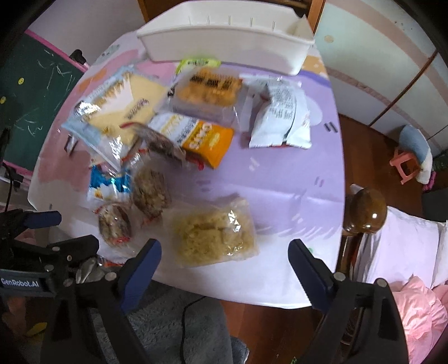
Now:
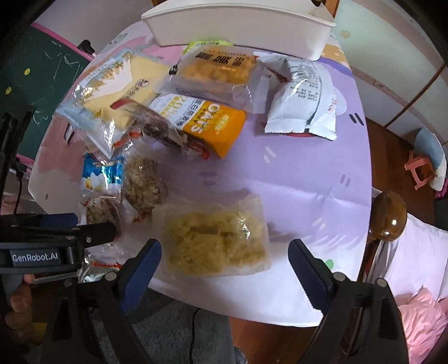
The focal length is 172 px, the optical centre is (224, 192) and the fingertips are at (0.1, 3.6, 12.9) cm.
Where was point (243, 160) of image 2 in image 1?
[232, 169]
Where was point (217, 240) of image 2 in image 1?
[216, 233]
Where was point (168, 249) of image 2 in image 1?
[175, 244]
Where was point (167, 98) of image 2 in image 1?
[165, 117]
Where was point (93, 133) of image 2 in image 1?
[100, 148]
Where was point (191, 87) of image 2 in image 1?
[186, 108]
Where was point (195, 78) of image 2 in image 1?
[190, 100]
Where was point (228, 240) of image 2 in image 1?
[224, 233]
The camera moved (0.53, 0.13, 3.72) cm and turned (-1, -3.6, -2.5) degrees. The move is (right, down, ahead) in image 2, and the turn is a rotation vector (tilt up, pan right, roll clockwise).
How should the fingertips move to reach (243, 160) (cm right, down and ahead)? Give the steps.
Same point in image 1: (232, 169)
Lens distortion: small
With the camera's turn undone = (232, 169) rotated by (1, 3.6, 2.5) degrees = (244, 166)
Shift in y = 166 - 160 = 6 px, too small to triangulate
Depth by eye ≈ 15.6 cm
Right of the camera = (x - centre x) × depth / focal length = (243 - 224) × 15.6 / 172 = 1.7 cm
Down from the camera = (y - centre y) × depth / focal length = (160 - 192) × 15.6 / 172 = -2.9 cm
From the fingertips = (right, down, depth) - fingertips = (1.7, -2.9, 15.6) - (0.1, 3.6, 12.9) = (1.6, -6.5, 2.7) cm
Between the fingers? no
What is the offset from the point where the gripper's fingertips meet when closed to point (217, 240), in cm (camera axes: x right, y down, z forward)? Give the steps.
Same point in image 1: (216, 233)
Lens distortion: small
With the camera's turn undone = (216, 233) rotated by (1, 3.6, 2.5) degrees = (225, 230)
Shift in y = 230 - 240 = -10 px
Pixels from centre = 230 - 192 = 38 px
Depth = (focal length × move down - pixels from centre × move ahead) / shift = (172 × 0.13 - 38 × 3.72) / (-10) = (22.36 - 141.36) / (-10) = -119 / (-10) = 11.9 cm
Right of the camera = (x - centre x) × depth / focal length = (217 - 224) × 11.9 / 172 = -0.5 cm
Down from the camera = (y - centre y) × depth / focal length = (240 - 192) × 11.9 / 172 = 3.3 cm
From the fingertips = (right, down, depth) - fingertips = (-0.5, 3.3, 11.9) - (0.1, 3.6, 12.9) = (-0.6, -0.3, -1.0) cm
Between the fingers? yes
